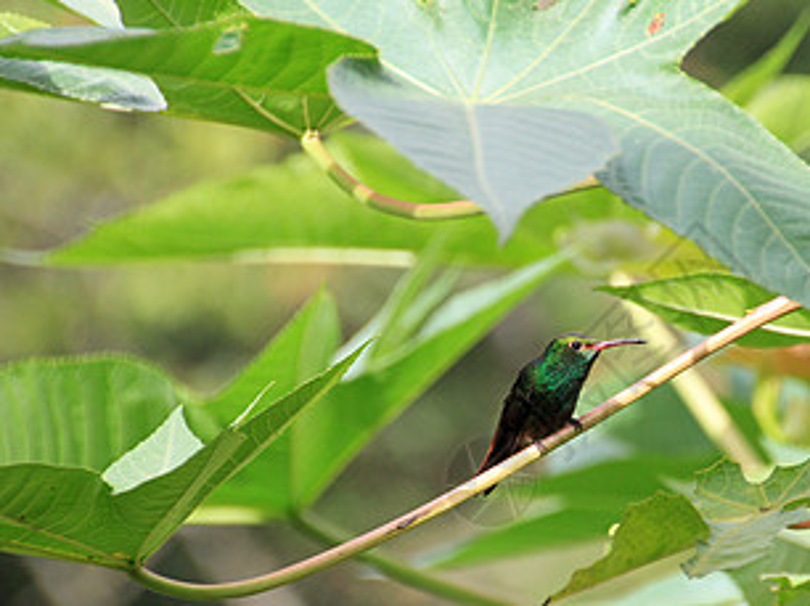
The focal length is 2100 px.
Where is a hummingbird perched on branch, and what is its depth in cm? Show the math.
Location: (546, 395)
Opposite edges: (477, 472), (594, 340)
Size in the image = sqrt((594 - 477)^2 + (472 - 340)^2) = 176 px
Real size ≈ 5.0 cm
Distance = focal length * real size / size in the image = 2100 * 5.0 / 176 = 59.7 cm
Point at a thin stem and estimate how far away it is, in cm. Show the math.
Location: (475, 480)
Opposite edges: (146, 586), (798, 305)
Size in the image = sqrt((798 - 146)^2 + (586 - 305)^2) = 710 px
Real size ≈ 15.4 cm
Distance = focal length * real size / size in the image = 2100 * 15.4 / 710 = 45.5 cm
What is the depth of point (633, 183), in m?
0.41
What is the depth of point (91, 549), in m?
0.46
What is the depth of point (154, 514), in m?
0.46
